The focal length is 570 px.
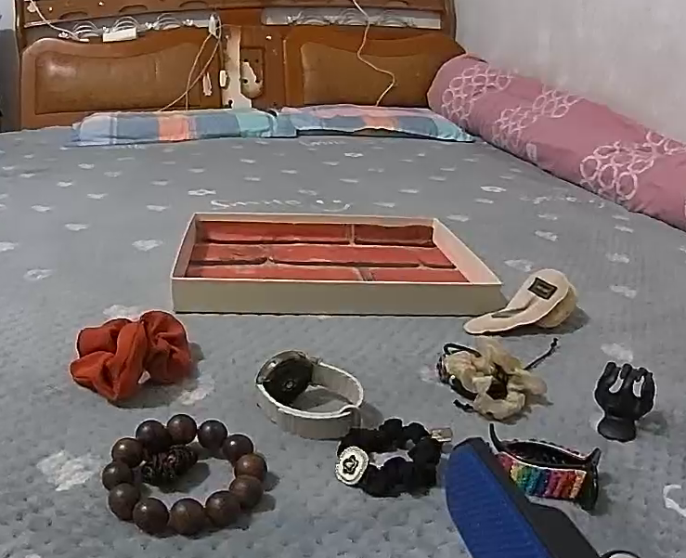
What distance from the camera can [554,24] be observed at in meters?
1.623

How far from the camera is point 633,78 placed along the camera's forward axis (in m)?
1.325

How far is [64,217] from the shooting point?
0.814 meters

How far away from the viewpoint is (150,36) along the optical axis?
1945 mm

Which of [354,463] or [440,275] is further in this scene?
[440,275]

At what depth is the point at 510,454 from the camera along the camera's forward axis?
1.081ft

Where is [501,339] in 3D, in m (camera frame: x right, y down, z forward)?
(0.152, 0.055, 0.528)

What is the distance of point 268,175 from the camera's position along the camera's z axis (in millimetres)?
1198

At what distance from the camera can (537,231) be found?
87.0cm

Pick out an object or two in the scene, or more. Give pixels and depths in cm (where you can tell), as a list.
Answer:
- beige hair clip [527, 304]: 55.4 cm
- wooden headboard [235, 54]: 201.3 cm
- flat box [332, 300]: 54.3 cm
- white strap [309, 397]
- rainbow watch band [550, 476]
- cream scrunchie [495, 381]: 43.0 cm

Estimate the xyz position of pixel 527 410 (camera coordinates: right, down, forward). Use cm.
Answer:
(14.4, 9.7, 41.5)

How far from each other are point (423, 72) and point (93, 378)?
2030 mm

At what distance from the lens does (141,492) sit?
30.0 centimetres

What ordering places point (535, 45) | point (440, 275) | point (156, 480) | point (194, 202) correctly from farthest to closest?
point (535, 45) > point (194, 202) > point (440, 275) > point (156, 480)

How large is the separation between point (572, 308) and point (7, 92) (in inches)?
83.81

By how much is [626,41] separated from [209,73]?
1436 mm

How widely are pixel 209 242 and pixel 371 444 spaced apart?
1.421 feet

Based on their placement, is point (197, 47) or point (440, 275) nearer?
point (440, 275)
